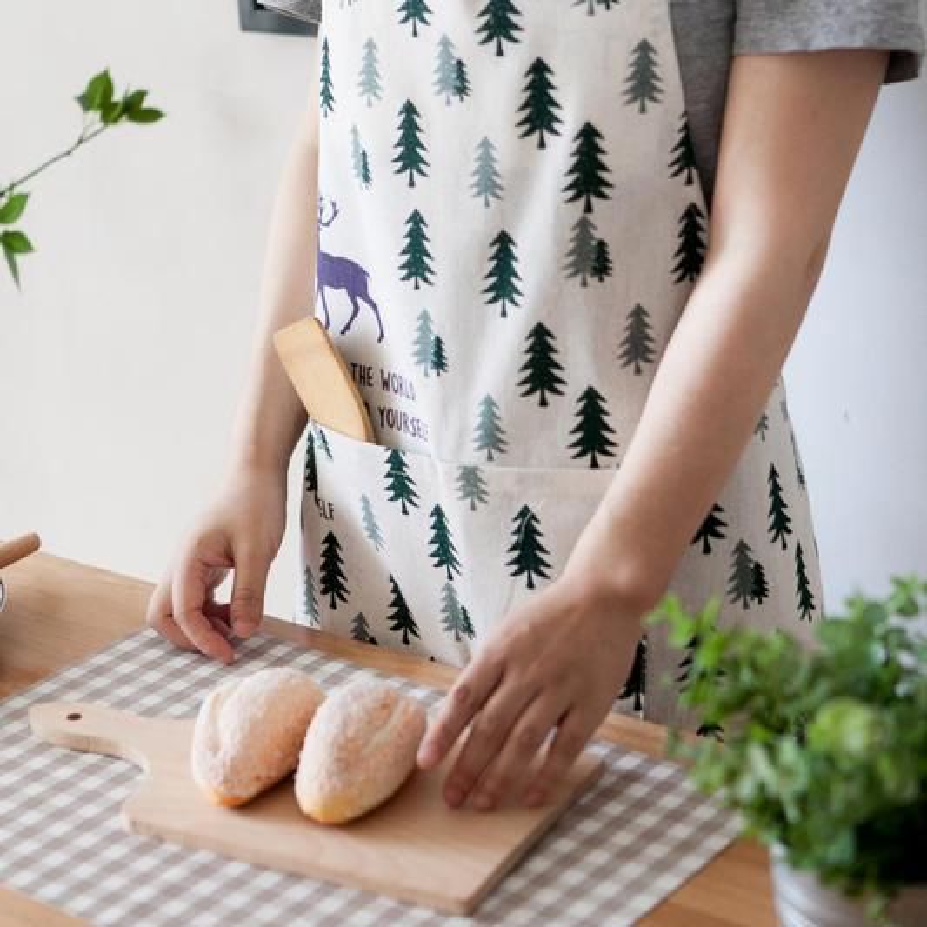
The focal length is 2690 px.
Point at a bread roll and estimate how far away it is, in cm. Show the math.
Pixel: (357, 750)
Endpoints: (312, 818), (399, 691)
Apparent size = sqrt((399 - 312)**2 + (818 - 691)**2) = 154 px
Physical size ~ 10.6 cm
Distance from the camera = focal length * physical size / apparent size = 2690 * 10.6 / 154 = 185.2 cm
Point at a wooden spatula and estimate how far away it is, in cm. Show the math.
Pixel: (322, 378)
Endpoints: (287, 326), (362, 440)
Apparent size = sqrt((362 - 287)**2 + (440 - 326)**2) = 136 px
Physical size ~ 11.4 cm
Distance from the camera = focal length * physical size / apparent size = 2690 * 11.4 / 136 = 225.5 cm
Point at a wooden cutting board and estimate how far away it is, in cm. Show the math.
Pixel: (296, 844)
Endpoints: (35, 729), (515, 860)
Apparent size = sqrt((515 - 35)**2 + (860 - 729)**2) = 498 px
Physical size ~ 33.9 cm
Distance from the camera = focal length * physical size / apparent size = 2690 * 33.9 / 498 = 183.1 cm
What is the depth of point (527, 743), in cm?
188.0
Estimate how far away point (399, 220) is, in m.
2.187
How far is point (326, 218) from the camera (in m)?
2.272
